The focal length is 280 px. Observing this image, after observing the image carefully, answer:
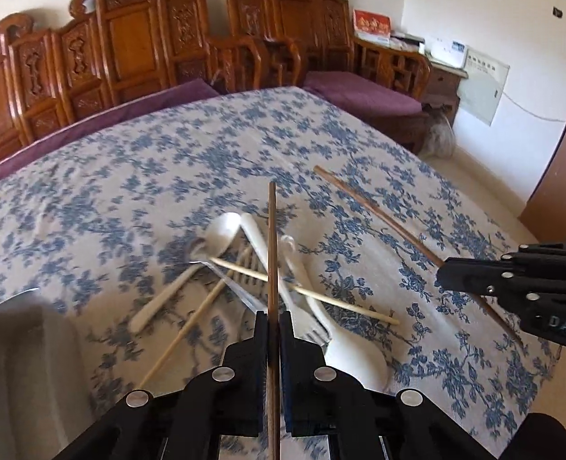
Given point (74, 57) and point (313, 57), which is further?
point (313, 57)

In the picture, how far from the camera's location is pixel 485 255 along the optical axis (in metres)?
0.30

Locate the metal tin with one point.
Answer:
(22, 372)

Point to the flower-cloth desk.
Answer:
(139,147)

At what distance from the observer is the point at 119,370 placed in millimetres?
181

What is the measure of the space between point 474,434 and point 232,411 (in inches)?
9.27

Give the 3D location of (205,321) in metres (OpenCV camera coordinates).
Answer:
(-0.067, 0.079, 0.223)

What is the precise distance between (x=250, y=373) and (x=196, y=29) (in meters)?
1.35

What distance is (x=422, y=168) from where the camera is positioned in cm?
43.0

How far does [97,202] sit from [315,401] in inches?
15.28

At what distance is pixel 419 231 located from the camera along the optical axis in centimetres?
31.8

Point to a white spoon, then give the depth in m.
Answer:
[347, 350], 0.188 m

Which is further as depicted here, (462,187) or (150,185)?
(462,187)

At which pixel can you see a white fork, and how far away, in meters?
(300, 320), 0.228 meters

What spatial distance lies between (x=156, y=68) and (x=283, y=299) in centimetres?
119.9

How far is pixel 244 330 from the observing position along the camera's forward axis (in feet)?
0.72

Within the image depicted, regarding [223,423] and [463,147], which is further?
[463,147]

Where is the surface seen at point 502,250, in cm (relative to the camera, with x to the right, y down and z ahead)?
(31.5, 2.1, 30.6)

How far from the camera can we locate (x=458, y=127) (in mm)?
1463

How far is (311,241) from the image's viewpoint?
296 millimetres

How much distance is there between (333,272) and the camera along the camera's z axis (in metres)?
0.27

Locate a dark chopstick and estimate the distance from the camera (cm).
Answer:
(272, 259), 16.2 cm
